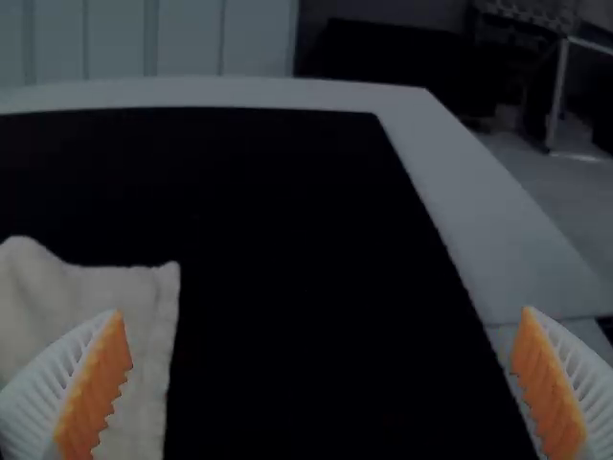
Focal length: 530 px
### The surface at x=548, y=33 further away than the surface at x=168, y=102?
Yes

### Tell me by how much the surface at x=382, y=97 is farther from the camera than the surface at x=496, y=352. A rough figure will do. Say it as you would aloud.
Sixty-one centimetres

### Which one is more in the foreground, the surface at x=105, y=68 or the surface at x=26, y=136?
The surface at x=26, y=136

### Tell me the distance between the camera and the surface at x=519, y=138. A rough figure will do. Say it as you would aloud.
Three hundred thirty-four centimetres

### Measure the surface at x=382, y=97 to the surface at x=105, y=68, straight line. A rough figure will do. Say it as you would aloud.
Two hundred seventy-two centimetres

